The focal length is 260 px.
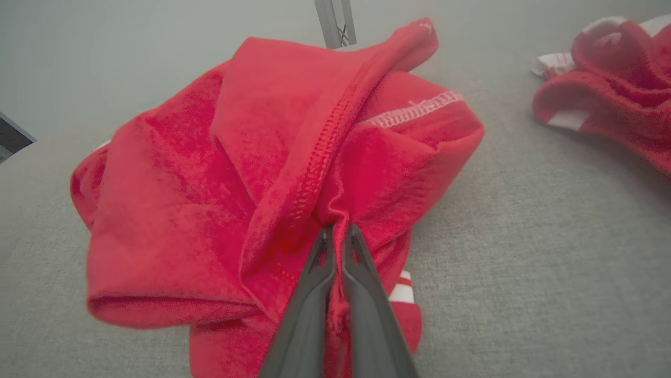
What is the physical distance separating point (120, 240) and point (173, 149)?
2.22 inches

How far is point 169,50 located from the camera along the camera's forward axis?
604 millimetres

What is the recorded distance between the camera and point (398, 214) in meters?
0.101

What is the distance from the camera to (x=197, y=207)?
11.2cm

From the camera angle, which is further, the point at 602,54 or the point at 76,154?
the point at 76,154

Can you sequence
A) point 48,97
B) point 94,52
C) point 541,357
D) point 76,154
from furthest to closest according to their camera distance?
1. point 48,97
2. point 94,52
3. point 76,154
4. point 541,357

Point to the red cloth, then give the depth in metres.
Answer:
(294,158), 0.090 metres

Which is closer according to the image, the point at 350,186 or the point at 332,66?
the point at 350,186

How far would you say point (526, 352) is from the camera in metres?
0.101

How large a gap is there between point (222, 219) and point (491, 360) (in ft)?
0.414

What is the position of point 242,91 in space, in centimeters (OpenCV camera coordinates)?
(-4.2, -5.4, 11.6)

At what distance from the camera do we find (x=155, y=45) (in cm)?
59.5

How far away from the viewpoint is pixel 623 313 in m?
0.099

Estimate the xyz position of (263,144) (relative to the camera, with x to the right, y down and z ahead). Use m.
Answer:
(-0.029, -0.027, 0.105)

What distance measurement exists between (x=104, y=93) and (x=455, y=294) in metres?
0.954

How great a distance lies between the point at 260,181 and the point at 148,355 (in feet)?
0.412

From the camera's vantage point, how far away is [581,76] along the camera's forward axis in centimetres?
13.4

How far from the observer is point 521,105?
0.175 meters
